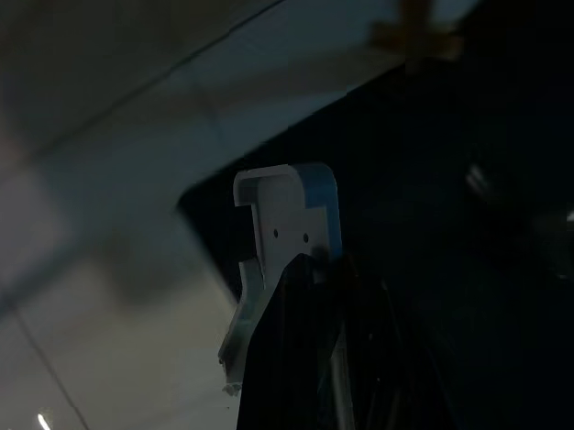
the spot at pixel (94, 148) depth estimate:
78.4 cm
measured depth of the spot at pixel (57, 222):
79.7 cm
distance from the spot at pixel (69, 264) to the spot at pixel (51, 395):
27.6 cm
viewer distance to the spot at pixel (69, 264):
78.3 cm
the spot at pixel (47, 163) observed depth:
81.2 cm
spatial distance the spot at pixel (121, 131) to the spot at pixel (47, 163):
20.0 cm
